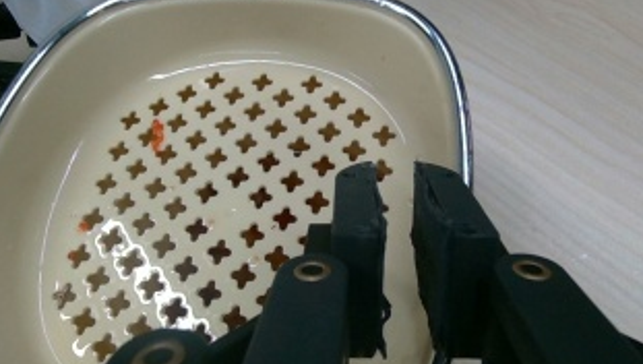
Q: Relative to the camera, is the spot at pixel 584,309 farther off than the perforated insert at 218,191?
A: no
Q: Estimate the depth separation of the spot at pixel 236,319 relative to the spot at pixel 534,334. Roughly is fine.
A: about 61 mm
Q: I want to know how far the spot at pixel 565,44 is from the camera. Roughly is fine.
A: about 270 mm
